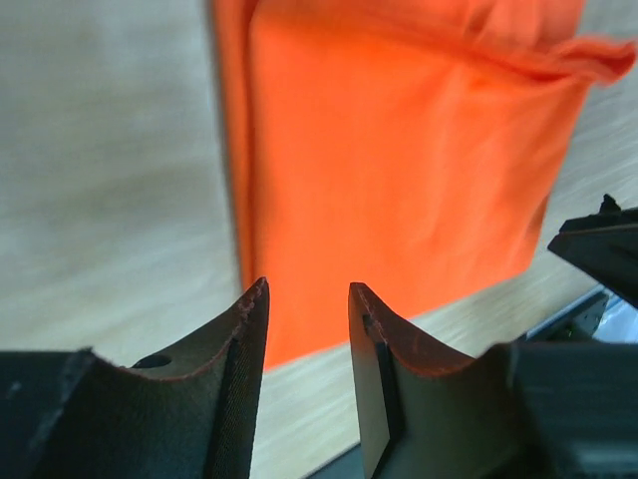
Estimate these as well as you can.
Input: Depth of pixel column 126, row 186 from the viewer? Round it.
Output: 16 cm, roughly.
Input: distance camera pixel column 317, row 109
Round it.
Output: That's 19 cm.
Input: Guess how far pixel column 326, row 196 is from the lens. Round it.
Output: 21 cm from the camera.
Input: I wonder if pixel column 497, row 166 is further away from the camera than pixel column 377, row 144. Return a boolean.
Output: True
